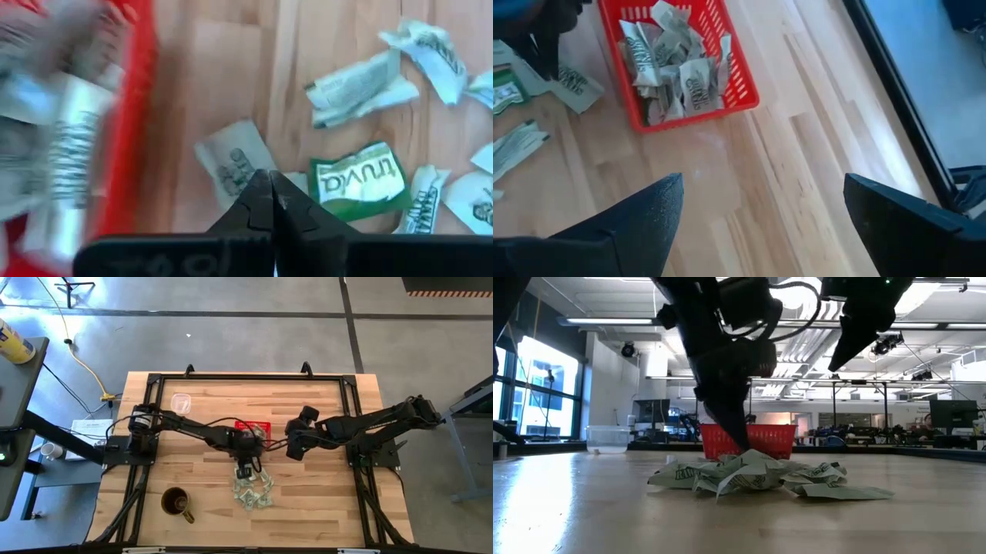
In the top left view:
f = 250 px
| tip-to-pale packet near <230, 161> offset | Left by 1 inch / up by 0 inches / forward by 1 inch. |
